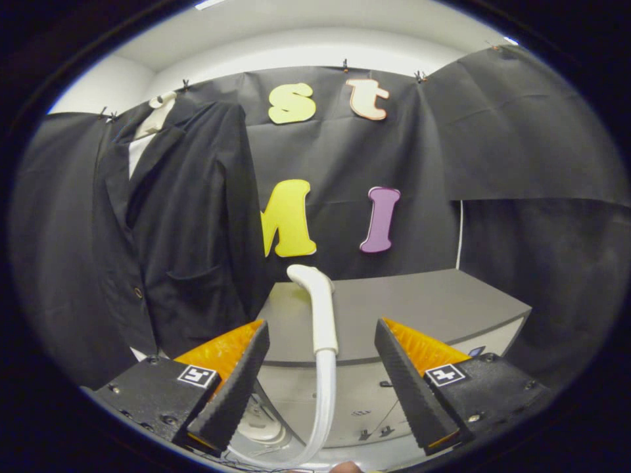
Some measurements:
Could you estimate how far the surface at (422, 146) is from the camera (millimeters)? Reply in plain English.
The depth of the surface at (422, 146) is 677 millimeters.
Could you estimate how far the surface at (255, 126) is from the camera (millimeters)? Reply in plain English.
The depth of the surface at (255, 126) is 708 millimeters.
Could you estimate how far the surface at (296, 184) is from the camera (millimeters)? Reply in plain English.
The depth of the surface at (296, 184) is 733 millimeters.
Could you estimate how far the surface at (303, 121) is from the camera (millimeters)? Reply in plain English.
The depth of the surface at (303, 121) is 703 millimeters.
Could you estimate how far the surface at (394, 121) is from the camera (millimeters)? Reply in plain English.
The depth of the surface at (394, 121) is 679 millimeters.
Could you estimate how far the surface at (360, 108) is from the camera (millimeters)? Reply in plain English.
The depth of the surface at (360, 108) is 673 millimeters.
